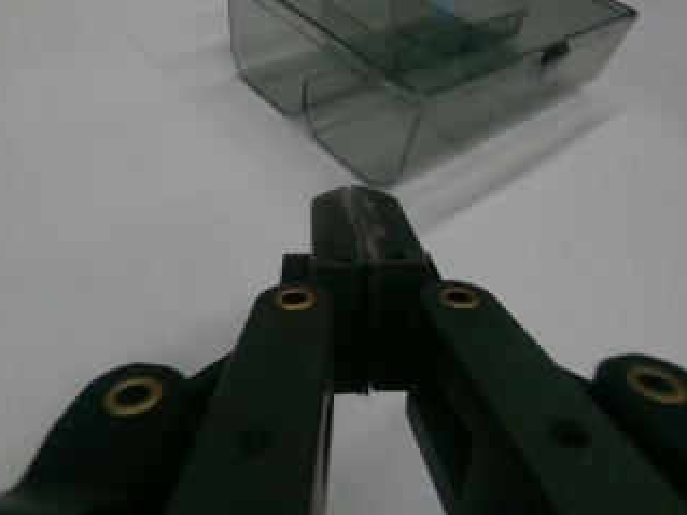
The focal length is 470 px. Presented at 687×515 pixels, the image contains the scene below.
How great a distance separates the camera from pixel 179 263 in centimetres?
16.5

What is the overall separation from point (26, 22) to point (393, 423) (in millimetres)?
284

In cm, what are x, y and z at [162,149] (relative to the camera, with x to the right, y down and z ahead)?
(-7.9, -4.7, 20.1)

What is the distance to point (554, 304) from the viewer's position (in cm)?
18.2

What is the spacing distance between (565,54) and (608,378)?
0.748ft

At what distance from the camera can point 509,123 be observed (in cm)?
25.8

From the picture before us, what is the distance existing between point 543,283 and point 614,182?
0.301 feet

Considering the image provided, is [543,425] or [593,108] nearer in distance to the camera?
[543,425]

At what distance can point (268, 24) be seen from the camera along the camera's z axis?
211mm

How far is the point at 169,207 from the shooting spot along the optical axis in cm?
18.1

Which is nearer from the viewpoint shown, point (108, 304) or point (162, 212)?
point (108, 304)

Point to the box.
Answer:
(429, 74)

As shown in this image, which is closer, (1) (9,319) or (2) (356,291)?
(2) (356,291)

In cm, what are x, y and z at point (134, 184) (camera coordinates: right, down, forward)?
(-8.5, -3.0, 18.6)

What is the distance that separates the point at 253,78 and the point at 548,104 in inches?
6.78

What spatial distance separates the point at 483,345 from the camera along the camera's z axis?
0.067 metres

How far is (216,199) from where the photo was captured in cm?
18.8

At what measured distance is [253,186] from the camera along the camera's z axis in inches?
7.71
